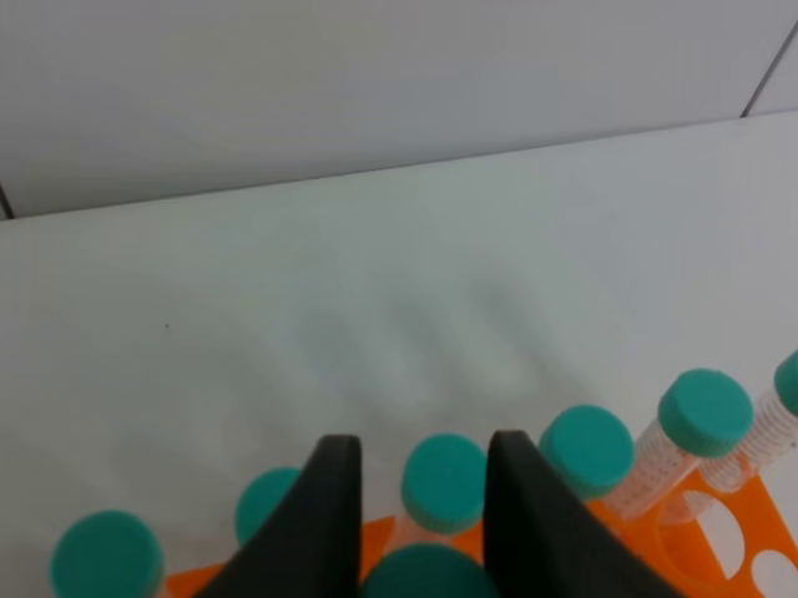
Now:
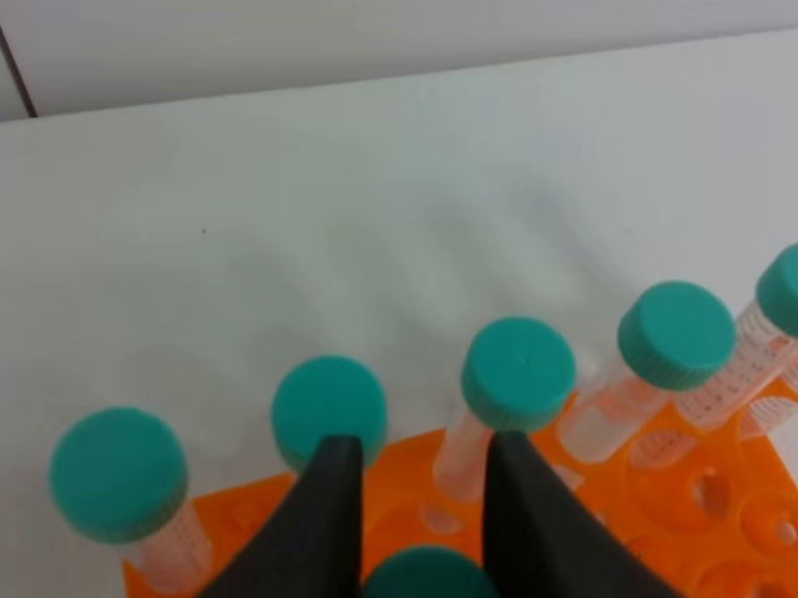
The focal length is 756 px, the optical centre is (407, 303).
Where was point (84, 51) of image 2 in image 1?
[65, 158]
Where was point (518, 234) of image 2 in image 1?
[472, 325]
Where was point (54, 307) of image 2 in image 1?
[32, 407]
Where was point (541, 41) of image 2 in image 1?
[496, 137]
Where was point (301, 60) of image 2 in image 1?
[270, 160]
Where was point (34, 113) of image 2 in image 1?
[12, 215]
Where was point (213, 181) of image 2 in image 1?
[186, 278]
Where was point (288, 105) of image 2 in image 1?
[258, 203]
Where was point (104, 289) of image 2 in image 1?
[80, 388]
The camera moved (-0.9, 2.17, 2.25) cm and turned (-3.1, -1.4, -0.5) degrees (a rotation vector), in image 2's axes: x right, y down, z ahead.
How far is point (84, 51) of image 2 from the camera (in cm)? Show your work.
Match in image 1: (65, 158)
Lens distortion: small
Corrected for the turn = (65, 158) rotated by (3.1, 1.4, 0.5) degrees = (85, 114)
Disparity in y = 114 - 51 = 63 px
Pixels from centre = 114 - 303 = -189 px
Depth = (focal length * move down - pixels from centre * move ahead) / disparity = (756 * 2.17 - (-189) * 2.25) / 63 = (1640.52 - (-425.25)) / 63 = 2065.77 / 63 = 32.8 cm
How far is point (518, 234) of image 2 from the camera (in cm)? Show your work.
Match in image 1: (472, 325)
Lens distortion: small
Corrected for the turn = (472, 325) rotated by (3.1, 1.4, 0.5) degrees = (491, 285)
Disparity in y = 285 - 234 = 51 px
Pixels from centre = 285 - 303 = -18 px
Depth = (focal length * move down - pixels from centre * move ahead) / disparity = (756 * 2.17 - (-18) * 2.25) / 51 = (1640.52 - (-40.5)) / 51 = 1681.02 / 51 = 33.0 cm
